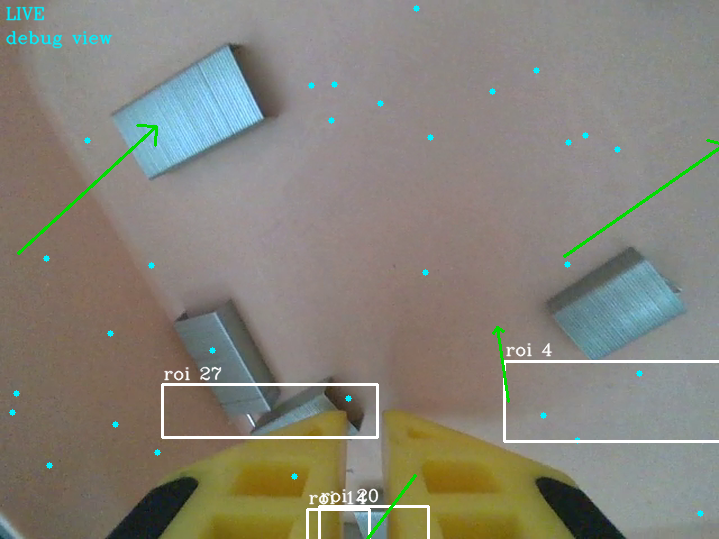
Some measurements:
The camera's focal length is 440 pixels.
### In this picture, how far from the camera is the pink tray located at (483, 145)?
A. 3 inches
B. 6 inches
A

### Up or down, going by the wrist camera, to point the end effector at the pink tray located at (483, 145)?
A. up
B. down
A

